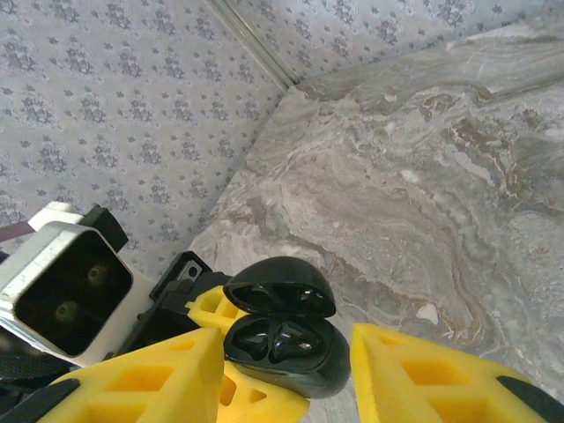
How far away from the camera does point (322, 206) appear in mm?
510

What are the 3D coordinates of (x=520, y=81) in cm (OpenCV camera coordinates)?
(27.7, -15.2, 39.9)

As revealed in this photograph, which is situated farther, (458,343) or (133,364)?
(458,343)

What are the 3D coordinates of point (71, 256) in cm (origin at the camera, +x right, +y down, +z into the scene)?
(-8.6, 1.9, 13.9)

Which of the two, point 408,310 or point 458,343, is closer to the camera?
point 458,343

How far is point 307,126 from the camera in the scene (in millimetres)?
669

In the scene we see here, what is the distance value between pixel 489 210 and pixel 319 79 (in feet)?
1.692

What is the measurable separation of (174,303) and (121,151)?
22.76 inches

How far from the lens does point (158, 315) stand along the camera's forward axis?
180mm

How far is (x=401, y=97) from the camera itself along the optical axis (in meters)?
0.528

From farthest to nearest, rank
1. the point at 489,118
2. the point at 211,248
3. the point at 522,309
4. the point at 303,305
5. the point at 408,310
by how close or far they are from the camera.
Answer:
the point at 211,248
the point at 489,118
the point at 408,310
the point at 522,309
the point at 303,305

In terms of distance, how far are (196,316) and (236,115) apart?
69.3 cm

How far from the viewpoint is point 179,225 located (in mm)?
754

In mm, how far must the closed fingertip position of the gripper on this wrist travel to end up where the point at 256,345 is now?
32

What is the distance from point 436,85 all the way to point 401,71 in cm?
9.3

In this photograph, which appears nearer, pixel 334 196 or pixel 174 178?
pixel 334 196

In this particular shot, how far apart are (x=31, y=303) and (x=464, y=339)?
0.309 metres

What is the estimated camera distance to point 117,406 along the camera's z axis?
2.29 inches

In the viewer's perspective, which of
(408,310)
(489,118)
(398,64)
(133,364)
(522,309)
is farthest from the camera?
(398,64)

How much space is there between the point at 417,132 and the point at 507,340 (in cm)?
28.5

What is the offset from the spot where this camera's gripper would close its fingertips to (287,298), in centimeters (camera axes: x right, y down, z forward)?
(0.0, -0.5, 2.6)

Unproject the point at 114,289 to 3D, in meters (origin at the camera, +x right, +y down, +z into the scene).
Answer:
(-0.079, 0.037, 0.160)

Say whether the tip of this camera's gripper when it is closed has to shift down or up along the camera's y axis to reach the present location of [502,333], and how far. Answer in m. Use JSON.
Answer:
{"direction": "down", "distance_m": 0.064}

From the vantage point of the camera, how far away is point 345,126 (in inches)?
23.00

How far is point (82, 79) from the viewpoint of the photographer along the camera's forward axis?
23.99 inches

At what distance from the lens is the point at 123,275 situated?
0.164 meters

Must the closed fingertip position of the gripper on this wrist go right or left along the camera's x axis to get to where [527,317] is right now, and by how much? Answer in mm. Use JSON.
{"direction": "right", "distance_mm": 193}
